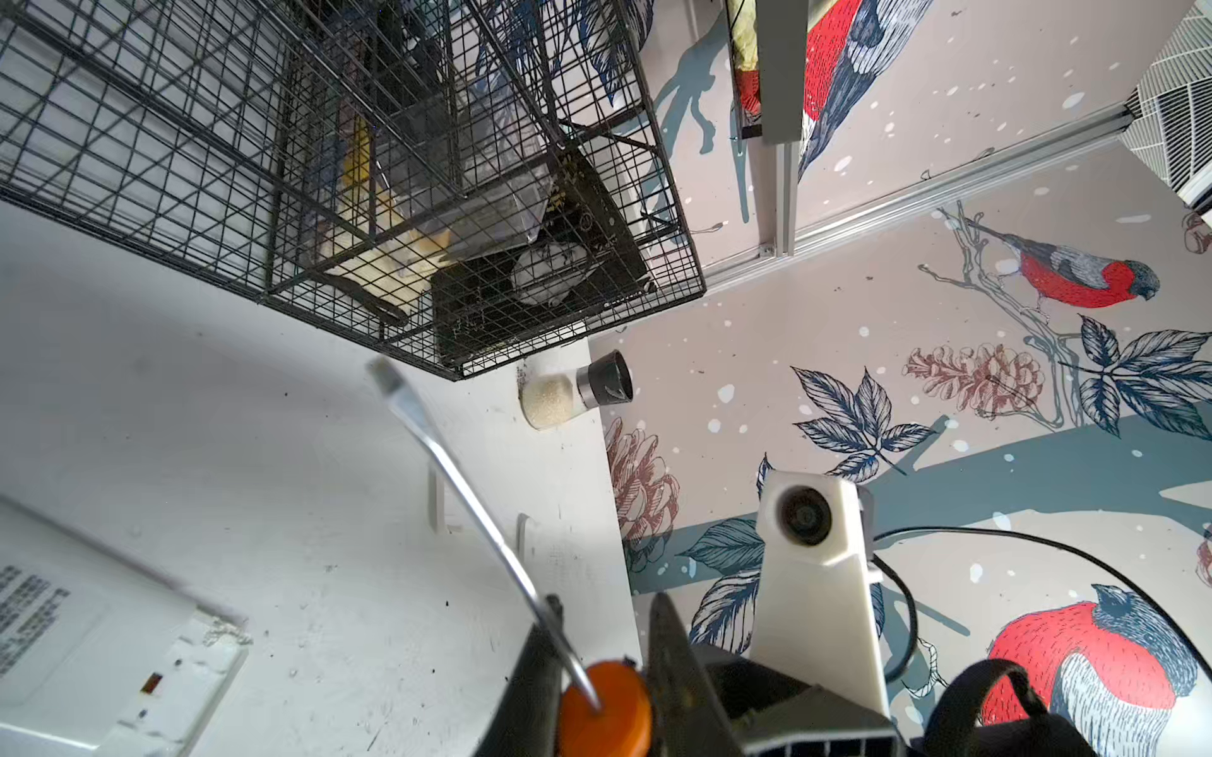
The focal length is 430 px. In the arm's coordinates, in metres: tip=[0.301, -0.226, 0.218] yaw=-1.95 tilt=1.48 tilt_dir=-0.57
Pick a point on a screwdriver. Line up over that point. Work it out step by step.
Screwdriver: at (604, 711)
Spot straight below the gripper: (41, 737)
Offset right in the picture ≈ -0.016 m, ignoring height (the point only appears right of the landing spot because of the viewpoint)
Offset up in the picture ≈ -0.022 m, ignoring height (the point only appears above the landing spot because of the viewpoint)
Picture right, in the arm's axes = (cos(yaw), sin(yaw)) = (cos(-1.95), sin(-1.95)) = (-0.370, -0.929)
Picture up, in the arm's axes = (-sin(yaw), cos(yaw)) = (0.929, -0.370)
Move = offset right × picture right + offset up × picture up = -0.016 × (-0.370, -0.929) + (-0.022) × (0.929, -0.370) = (-0.015, 0.023) m
New position = tip + move = (0.301, -0.226) + (-0.015, 0.023) = (0.286, -0.203) m
Distance to move = √((-0.015)² + 0.023²) = 0.027 m
Lined up already (within 0.02 m)? 0.027 ≥ 0.02, so no
